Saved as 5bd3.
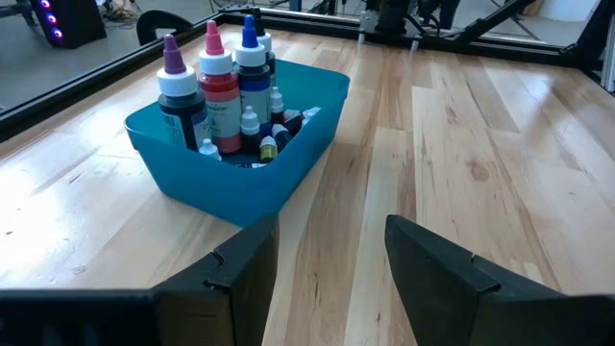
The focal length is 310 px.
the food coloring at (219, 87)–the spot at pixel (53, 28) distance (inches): 137
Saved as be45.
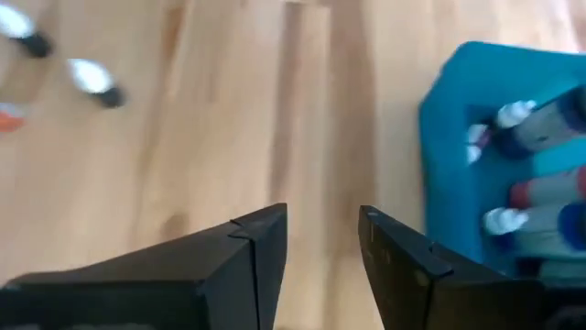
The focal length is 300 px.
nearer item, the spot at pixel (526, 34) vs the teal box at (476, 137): teal box at (476, 137)
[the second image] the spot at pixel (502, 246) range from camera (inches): 9
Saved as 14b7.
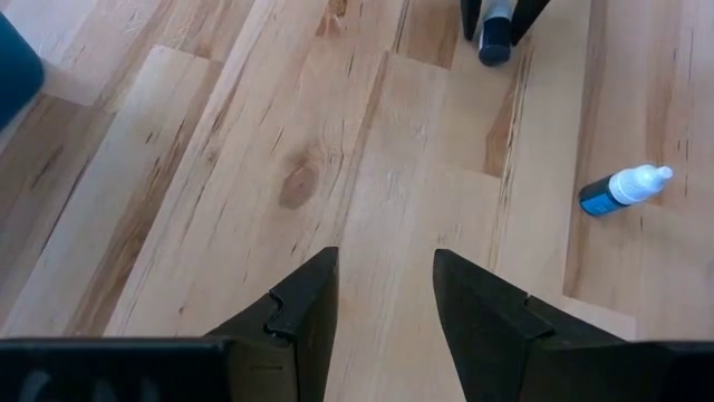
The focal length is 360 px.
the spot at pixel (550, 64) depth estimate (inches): 9
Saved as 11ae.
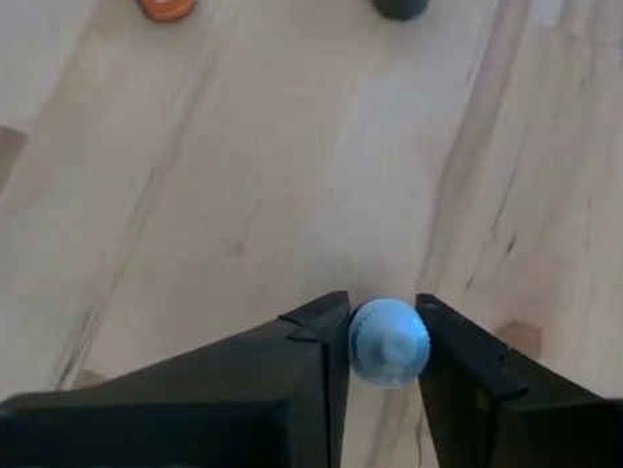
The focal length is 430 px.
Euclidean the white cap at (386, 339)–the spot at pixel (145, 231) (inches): 3
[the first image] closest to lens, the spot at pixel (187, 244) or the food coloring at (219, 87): spot at pixel (187, 244)
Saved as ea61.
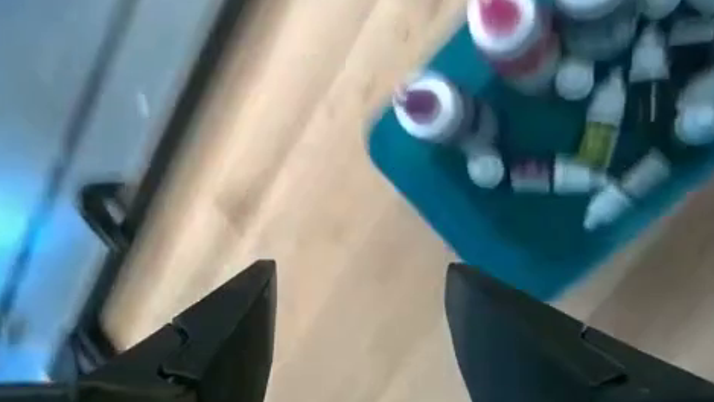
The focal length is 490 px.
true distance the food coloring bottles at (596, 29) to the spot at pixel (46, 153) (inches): 82
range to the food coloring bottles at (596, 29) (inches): 8
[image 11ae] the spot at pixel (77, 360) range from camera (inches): 5
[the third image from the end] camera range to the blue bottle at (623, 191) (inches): 7
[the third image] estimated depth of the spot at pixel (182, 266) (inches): 7
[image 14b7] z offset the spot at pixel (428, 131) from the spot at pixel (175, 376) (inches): 7
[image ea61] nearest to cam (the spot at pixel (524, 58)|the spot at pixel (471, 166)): spot at pixel (524, 58)
